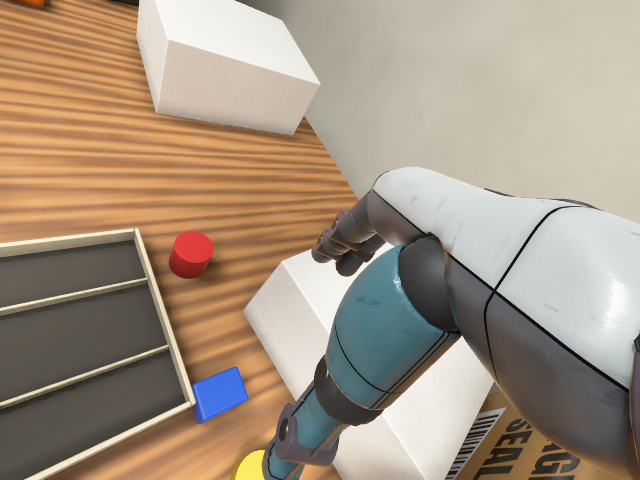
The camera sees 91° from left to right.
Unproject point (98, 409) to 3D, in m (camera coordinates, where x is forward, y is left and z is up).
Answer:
(0.349, 0.245, -0.187)

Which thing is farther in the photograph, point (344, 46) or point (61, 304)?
point (344, 46)

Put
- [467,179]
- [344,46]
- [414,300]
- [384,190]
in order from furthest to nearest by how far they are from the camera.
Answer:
[344,46] > [467,179] > [384,190] > [414,300]

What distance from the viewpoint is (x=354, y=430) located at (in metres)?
0.387

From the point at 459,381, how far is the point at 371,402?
15.24 inches

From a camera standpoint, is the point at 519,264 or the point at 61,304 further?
the point at 61,304

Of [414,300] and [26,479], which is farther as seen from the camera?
[26,479]

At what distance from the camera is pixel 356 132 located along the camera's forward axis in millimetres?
1200

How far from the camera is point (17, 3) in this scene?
0.640 m

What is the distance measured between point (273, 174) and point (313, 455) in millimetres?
654

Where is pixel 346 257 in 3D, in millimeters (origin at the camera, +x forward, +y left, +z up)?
(255, -21, -14)

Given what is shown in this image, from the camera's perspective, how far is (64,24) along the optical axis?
672 mm

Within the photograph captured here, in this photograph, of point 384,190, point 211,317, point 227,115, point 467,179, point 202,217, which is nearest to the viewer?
point 384,190

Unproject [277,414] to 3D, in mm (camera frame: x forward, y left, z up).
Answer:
(444, 60, -246)

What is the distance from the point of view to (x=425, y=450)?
1.134 feet

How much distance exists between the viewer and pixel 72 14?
0.702 metres

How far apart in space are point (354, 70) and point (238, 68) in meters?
0.658

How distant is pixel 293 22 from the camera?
1366 mm

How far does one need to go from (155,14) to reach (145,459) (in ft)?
2.399

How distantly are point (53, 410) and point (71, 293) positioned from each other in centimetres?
12.8

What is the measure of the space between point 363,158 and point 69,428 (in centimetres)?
108.9

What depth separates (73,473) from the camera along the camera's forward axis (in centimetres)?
31.8

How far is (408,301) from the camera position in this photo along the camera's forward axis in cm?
9.3
